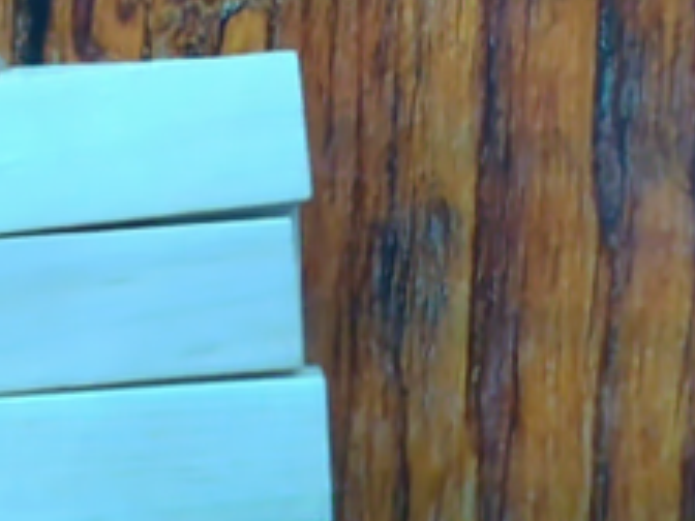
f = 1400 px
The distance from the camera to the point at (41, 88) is 22.3 cm.
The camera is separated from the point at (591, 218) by 31.9 cm.
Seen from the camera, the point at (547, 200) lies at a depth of 31.8 cm.
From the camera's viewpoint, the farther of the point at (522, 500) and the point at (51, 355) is the point at (522, 500).
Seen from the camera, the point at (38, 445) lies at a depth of 22.7 cm.
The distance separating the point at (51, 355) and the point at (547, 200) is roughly 13.4 cm.
